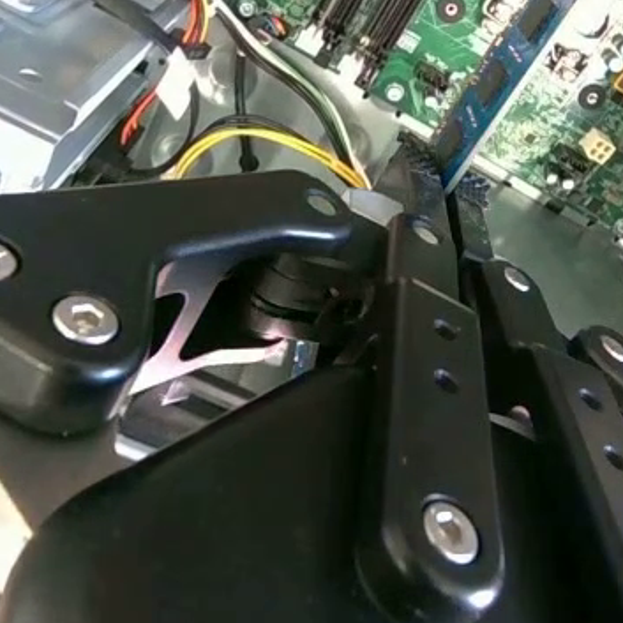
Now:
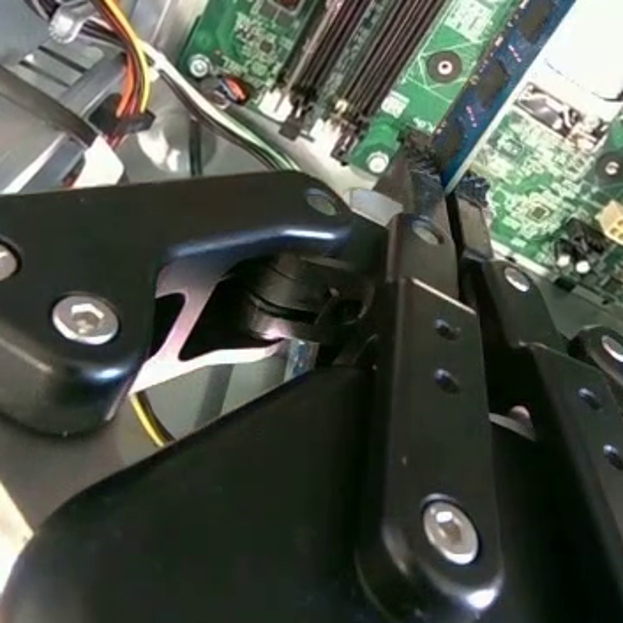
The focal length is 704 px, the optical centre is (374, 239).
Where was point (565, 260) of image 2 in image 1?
[553, 178]
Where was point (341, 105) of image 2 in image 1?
[365, 40]
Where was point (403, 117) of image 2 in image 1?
[416, 52]
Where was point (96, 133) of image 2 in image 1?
[175, 44]
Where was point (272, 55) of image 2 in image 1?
out of view
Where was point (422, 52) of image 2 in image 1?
out of view
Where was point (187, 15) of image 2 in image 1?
out of view
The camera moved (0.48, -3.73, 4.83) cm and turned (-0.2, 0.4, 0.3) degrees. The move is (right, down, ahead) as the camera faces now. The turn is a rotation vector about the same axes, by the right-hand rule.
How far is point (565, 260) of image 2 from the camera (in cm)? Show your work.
In image 1: (553, 178)
Lens distortion: small
Without the rotation = (553, 178) rotated by (0.2, -0.4, -0.3) degrees = (548, 175)
Shift in y = 175 - 260 = -85 px
Pixels from centre = 175 - 239 = -64 px
Depth = (focal length · move down - pixels from centre · move ahead) / shift = (704 · (-3.73) - (-64) · 4.83) / (-85) = (-2625.92 - (-309.12)) / (-85) = -2316.8 / (-85) = 27.3 cm
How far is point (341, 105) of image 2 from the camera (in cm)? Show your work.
In image 1: (365, 40)
Lens distortion: small
Without the rotation = (365, 40) rotated by (0.2, -0.4, -0.3) degrees = (359, 37)
Shift in y = 37 - 105 = -68 px
Pixels from centre = 37 - 239 = -202 px
Depth = (focal length · move down - pixels from centre · move ahead) / shift = (704 · (-3.73) - (-202) · 4.83) / (-68) = (-2625.92 - (-975.66)) / (-68) = -1650.26 / (-68) = 24.3 cm
